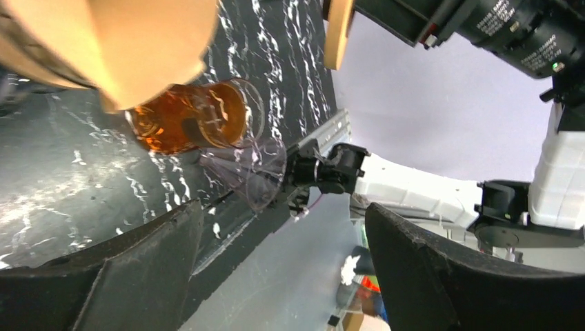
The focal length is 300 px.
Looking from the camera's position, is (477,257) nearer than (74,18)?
Yes

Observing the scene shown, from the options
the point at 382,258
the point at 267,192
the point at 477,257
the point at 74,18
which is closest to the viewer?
the point at 477,257

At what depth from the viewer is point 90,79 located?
0.438 feet

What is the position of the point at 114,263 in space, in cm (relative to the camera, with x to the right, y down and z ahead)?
(-4.2, 2.3, 7.3)

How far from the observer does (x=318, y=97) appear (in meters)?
0.696

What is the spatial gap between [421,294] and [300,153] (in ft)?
1.787

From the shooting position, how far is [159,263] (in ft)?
0.319

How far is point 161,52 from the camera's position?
6.48 inches

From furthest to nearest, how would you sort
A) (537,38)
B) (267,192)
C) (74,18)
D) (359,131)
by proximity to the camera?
(359,131), (267,192), (537,38), (74,18)

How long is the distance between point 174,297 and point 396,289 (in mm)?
81

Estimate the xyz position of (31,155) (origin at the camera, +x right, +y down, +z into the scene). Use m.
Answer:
(-0.230, -0.012, 0.265)

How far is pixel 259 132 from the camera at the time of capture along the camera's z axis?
52.0cm

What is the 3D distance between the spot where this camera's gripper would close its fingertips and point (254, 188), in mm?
335

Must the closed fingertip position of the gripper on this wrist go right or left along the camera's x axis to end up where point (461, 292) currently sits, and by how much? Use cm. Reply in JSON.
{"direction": "right", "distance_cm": 4.1}

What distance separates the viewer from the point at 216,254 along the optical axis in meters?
0.457

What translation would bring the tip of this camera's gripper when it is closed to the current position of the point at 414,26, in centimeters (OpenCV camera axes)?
(11.6, -14.4, 11.4)

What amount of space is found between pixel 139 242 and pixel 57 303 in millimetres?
34

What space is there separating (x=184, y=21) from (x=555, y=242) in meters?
0.524

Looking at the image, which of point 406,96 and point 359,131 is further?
point 359,131

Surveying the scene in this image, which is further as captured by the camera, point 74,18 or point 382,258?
point 74,18

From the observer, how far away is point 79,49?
0.142 metres

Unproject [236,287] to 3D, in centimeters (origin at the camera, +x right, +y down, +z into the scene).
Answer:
(-8.5, 20.0, 49.7)

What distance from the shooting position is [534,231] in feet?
1.343

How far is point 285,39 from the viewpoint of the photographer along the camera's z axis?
57.7 cm

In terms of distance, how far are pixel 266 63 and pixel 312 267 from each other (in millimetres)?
474

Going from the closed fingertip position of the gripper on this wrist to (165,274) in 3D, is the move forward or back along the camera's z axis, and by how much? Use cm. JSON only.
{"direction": "back", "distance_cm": 4.7}

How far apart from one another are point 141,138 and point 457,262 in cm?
35.3
